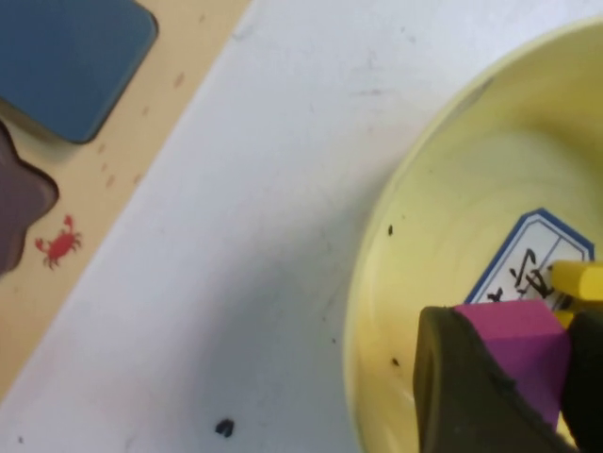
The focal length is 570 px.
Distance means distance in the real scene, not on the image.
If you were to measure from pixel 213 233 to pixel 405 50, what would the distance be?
0.249ft

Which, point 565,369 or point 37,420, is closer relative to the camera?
point 565,369

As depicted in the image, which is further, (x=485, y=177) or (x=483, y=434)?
(x=485, y=177)

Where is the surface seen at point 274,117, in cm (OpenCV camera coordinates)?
(-0.8, -3.3, 16.3)

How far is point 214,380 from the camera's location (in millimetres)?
167

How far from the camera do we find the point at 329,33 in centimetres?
16.2

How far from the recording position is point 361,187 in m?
0.166

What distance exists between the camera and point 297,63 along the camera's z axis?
162 millimetres

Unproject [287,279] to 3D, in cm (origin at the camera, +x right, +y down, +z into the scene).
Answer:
(-0.4, 1.4, 16.6)

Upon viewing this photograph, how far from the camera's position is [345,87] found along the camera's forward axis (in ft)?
0.537

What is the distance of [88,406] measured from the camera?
6.45 inches

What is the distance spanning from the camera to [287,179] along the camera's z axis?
164mm

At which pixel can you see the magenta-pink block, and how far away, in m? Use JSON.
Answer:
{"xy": [519, 334], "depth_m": 0.108}

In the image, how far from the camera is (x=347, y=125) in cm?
16.4

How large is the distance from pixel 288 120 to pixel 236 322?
0.197 ft

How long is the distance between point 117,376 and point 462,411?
118mm

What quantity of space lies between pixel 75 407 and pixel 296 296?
0.069 m
